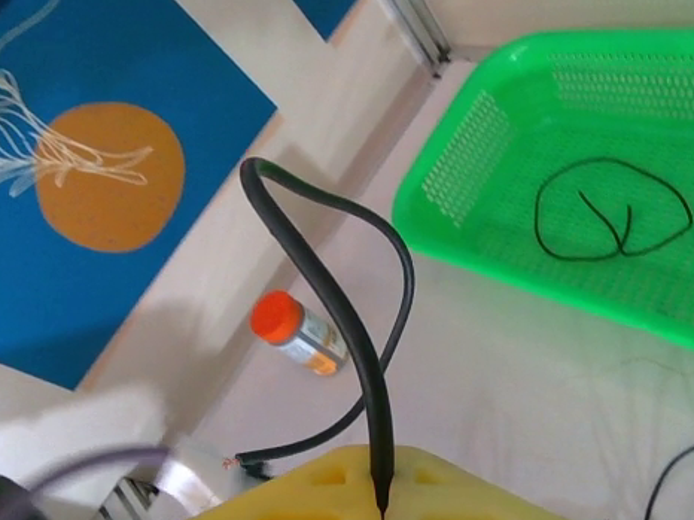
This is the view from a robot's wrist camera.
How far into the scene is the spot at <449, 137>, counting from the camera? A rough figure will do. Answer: 23 inches
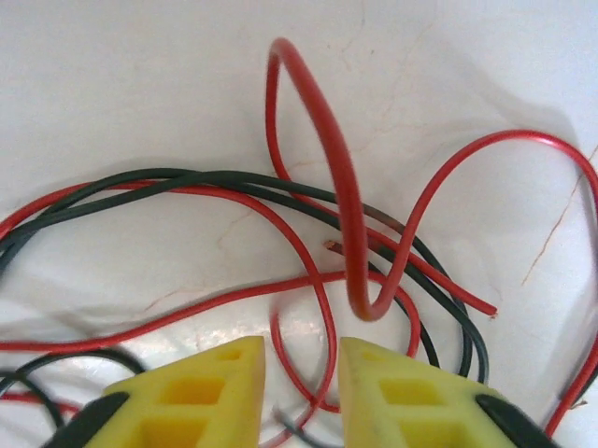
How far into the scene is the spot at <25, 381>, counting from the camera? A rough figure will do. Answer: 5 inches
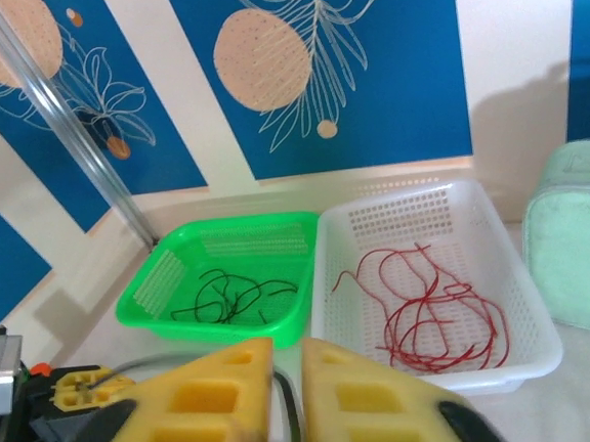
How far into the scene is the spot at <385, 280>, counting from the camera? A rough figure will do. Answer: 26 inches
